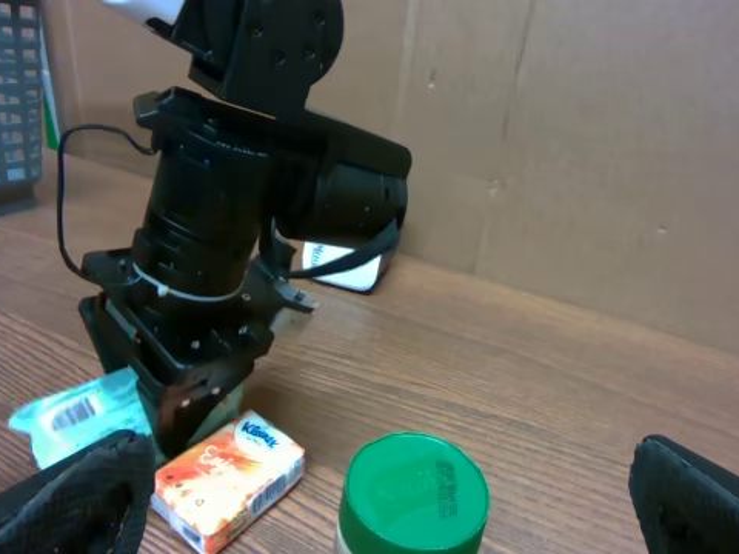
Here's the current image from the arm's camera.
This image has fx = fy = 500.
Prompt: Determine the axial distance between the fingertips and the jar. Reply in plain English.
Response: Roughly 8.3 cm ahead of the tips.

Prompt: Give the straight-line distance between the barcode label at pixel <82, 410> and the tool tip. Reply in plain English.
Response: Distance is 23.4 cm.

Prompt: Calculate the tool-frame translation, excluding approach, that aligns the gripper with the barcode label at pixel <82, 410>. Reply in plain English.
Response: To center the barcode label at pixel <82, 410> on the tool axis, the gripper moves 16.4 cm to the left and 10.1 cm down.

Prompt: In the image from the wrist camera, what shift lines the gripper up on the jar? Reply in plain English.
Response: Needs 0.8 cm to the right and 10.6 cm down to point at the jar.

